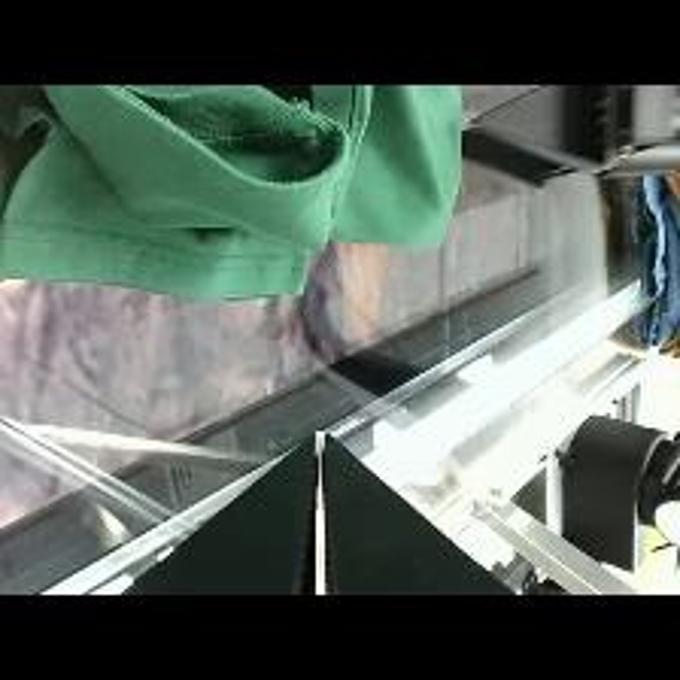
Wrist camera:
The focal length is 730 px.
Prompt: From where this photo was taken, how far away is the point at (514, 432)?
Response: 0.670 meters

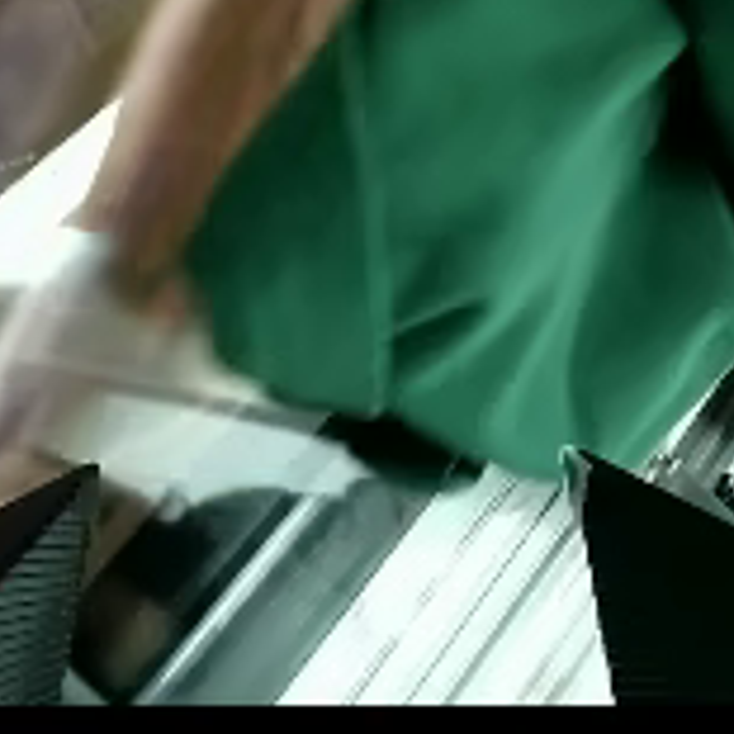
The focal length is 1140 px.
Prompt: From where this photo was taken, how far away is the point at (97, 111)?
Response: 0.196 meters

